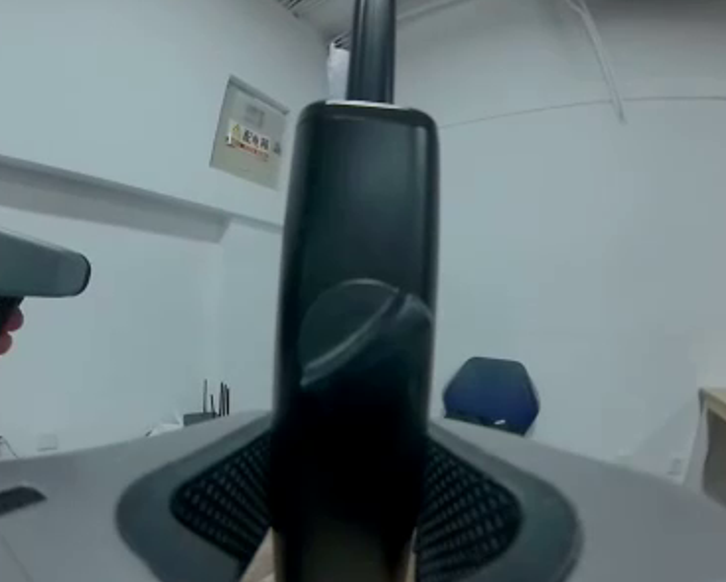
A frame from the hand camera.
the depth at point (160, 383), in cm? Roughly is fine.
132 centimeters

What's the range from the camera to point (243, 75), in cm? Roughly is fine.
139 centimeters

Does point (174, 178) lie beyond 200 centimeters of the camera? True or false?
false

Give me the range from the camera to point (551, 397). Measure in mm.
1339 millimeters

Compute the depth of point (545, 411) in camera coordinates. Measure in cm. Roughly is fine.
135 centimeters

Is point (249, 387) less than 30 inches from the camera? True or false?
false

